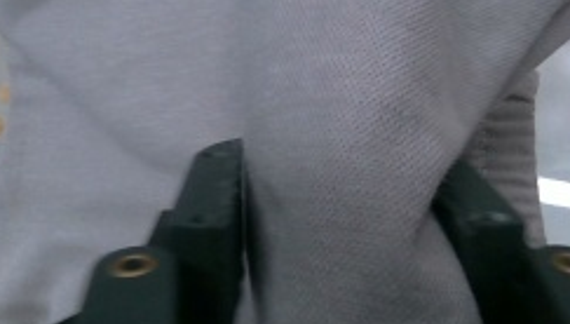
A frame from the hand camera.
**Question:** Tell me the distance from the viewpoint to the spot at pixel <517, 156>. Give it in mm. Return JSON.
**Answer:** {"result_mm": 122}

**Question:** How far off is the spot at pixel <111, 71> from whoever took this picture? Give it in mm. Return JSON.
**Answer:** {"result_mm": 166}

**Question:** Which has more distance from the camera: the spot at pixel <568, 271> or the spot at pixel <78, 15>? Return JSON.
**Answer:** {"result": "spot at pixel <78, 15>"}

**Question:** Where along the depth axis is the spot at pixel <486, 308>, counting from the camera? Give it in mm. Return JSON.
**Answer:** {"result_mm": 75}

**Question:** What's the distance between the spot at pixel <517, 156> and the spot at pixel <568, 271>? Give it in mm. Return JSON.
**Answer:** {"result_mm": 60}

